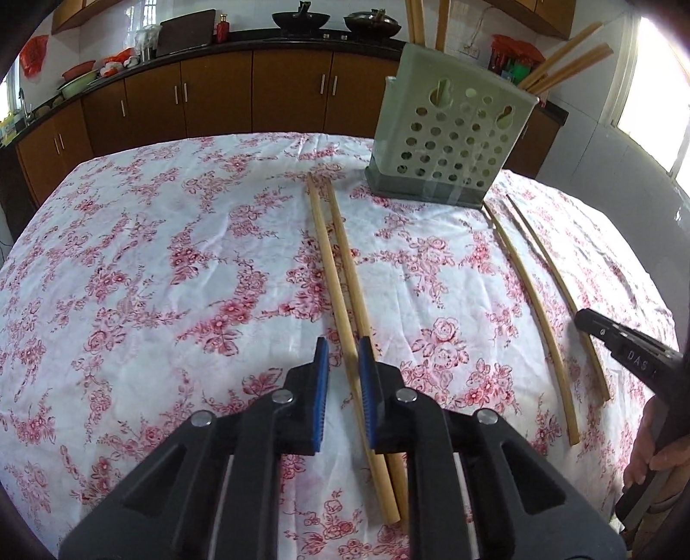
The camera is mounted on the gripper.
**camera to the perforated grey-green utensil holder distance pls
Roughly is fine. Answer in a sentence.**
From the viewpoint of this photo, the perforated grey-green utensil holder is 198 mm away.

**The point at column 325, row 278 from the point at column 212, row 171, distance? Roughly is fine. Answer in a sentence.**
As the crow flies, the point at column 325, row 278 to the point at column 212, row 171 is 178 mm.

